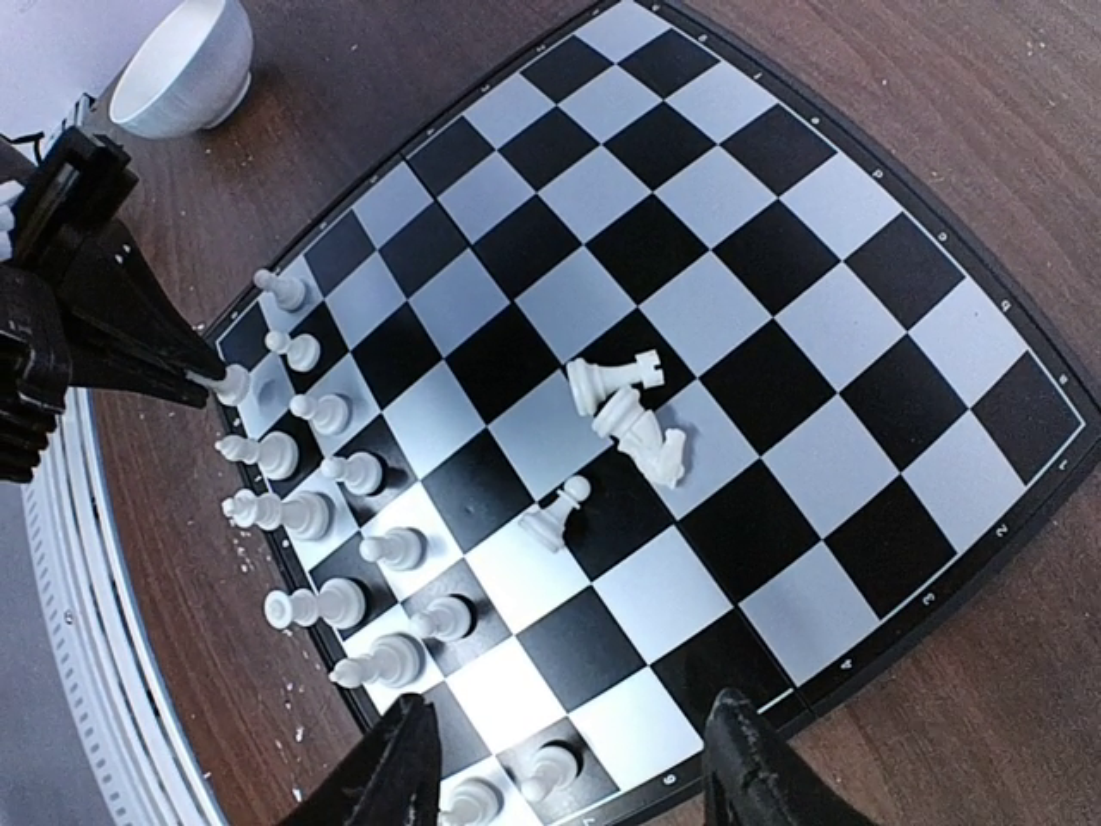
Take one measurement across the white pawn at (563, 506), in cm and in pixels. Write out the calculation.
Physical size ≈ 2.4 cm
Opposite edges: (537, 538), (586, 480)
Size in the image = √((586 − 537)² + (538 − 480)²) = 76 px
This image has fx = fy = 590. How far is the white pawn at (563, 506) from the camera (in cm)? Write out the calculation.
Distance = focal length × physical size ÷ size in the image = 590 × 2.4 ÷ 76 = 18.6 cm
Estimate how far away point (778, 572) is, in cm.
16.1
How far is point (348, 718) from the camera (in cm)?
21.0
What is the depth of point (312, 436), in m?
0.222
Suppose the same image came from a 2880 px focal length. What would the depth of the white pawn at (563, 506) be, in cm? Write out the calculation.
Distance = focal length × physical size ÷ size in the image = 2880 × 2.4 ÷ 76 = 90.9 cm
